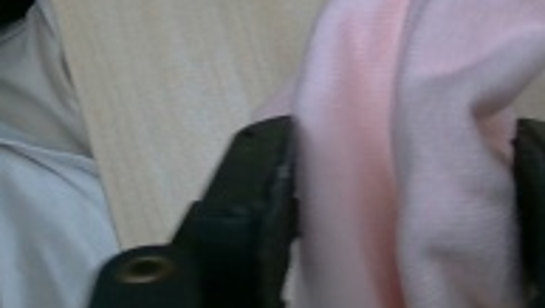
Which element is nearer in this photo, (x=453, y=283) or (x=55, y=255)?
(x=453, y=283)

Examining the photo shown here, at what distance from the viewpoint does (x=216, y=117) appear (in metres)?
0.158

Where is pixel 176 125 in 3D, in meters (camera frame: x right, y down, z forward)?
(-0.024, -0.007, 0.161)

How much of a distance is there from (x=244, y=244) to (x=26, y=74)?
20.3 centimetres

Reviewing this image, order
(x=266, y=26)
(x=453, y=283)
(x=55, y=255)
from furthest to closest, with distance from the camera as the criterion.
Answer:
(x=55, y=255), (x=266, y=26), (x=453, y=283)

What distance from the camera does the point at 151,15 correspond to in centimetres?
17.4

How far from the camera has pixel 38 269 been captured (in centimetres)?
20.4

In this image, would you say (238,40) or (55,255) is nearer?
(238,40)

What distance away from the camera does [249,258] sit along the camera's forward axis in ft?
0.233

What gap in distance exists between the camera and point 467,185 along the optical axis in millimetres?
84

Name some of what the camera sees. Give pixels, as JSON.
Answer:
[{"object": "pink sock", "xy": [416, 173]}]

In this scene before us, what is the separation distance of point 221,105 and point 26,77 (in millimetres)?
121

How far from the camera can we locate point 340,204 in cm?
9.2

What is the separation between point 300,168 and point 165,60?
0.085 m

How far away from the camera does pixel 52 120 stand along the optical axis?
237 millimetres

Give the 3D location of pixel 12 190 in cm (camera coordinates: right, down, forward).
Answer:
(-8.5, 1.2, 21.7)

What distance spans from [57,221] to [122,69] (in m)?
0.066

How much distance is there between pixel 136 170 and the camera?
0.162 m
